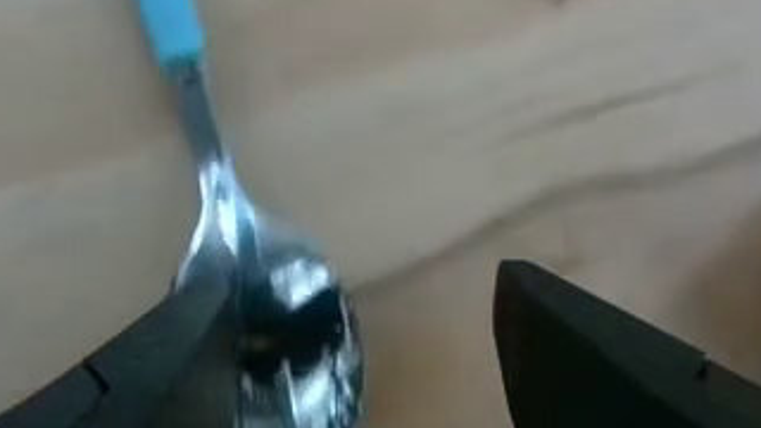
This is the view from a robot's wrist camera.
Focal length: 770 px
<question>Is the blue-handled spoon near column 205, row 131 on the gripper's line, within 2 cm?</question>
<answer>No</answer>
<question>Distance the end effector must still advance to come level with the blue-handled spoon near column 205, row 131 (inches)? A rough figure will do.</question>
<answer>1 in</answer>
